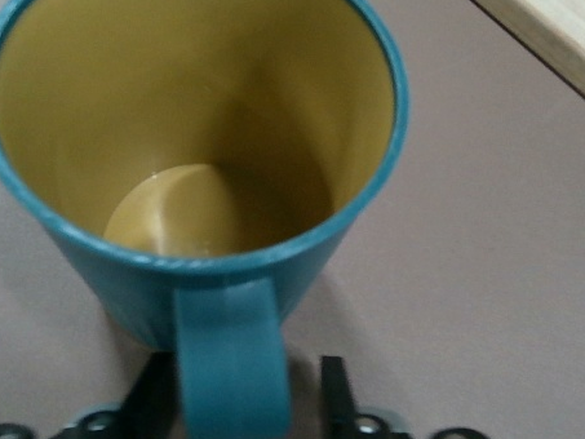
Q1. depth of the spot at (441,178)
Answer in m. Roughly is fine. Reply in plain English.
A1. The z-distance from the camera to the spot at (441,178) is 0.21 metres.

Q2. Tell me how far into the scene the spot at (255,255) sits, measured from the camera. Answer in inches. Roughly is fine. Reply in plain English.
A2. Seen from the camera, the spot at (255,255) lies at a depth of 3 inches.

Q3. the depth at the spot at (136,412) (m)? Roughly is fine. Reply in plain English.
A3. The camera sees the spot at (136,412) at a depth of 0.12 metres.

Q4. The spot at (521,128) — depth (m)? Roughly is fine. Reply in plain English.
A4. The spot at (521,128) is at a depth of 0.23 metres.

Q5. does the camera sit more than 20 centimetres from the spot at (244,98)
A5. No

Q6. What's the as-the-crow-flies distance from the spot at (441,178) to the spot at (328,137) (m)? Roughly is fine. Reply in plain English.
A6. The Euclidean distance from the spot at (441,178) to the spot at (328,137) measures 0.09 metres.

